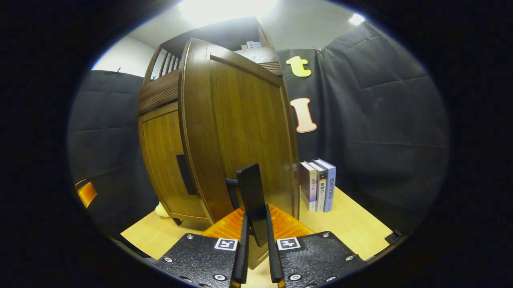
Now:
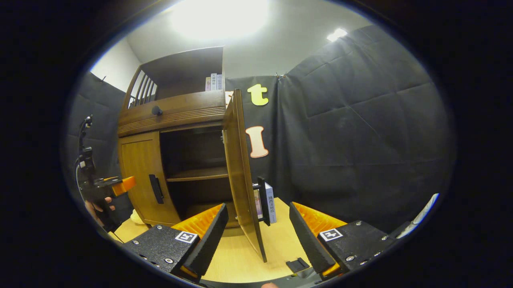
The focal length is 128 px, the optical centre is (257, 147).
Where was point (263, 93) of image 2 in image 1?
[304, 65]
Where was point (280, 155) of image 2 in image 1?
[328, 129]
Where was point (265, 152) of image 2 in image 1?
[313, 126]
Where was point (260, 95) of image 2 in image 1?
[301, 66]
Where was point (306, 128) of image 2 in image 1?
[360, 100]
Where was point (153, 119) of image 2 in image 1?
[182, 82]
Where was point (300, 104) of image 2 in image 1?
[349, 75]
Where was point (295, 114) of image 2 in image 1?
[346, 85]
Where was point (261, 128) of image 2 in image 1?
[307, 100]
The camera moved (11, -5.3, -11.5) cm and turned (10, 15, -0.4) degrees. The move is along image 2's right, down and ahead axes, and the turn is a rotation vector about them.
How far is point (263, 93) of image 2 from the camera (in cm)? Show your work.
In image 1: (304, 65)
Lens distortion: too large to triangulate
Depth by eye ≈ 122.8 cm
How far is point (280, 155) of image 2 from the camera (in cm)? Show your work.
In image 1: (328, 129)
Lens distortion: too large to triangulate
Depth by eye ≈ 116.3 cm
